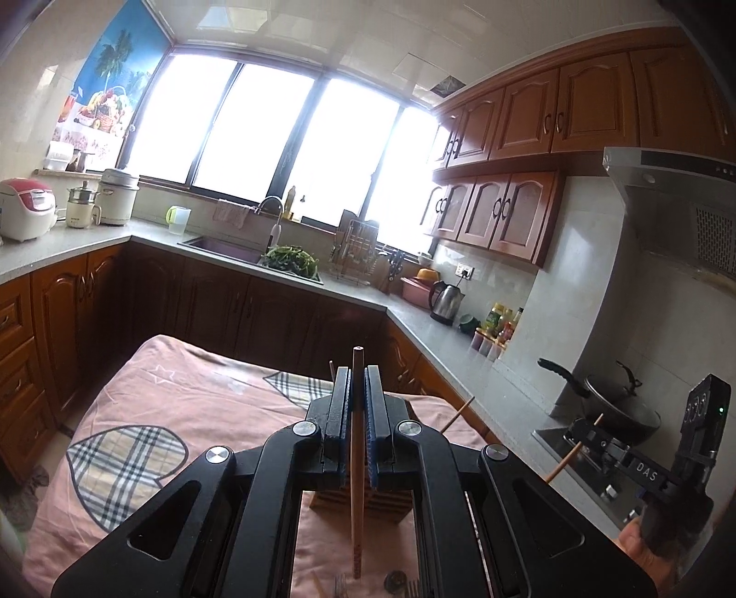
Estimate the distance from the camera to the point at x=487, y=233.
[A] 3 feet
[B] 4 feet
B

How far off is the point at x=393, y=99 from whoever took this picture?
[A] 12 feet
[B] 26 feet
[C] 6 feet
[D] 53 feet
C

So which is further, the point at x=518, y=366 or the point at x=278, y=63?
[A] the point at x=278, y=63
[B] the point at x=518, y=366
A

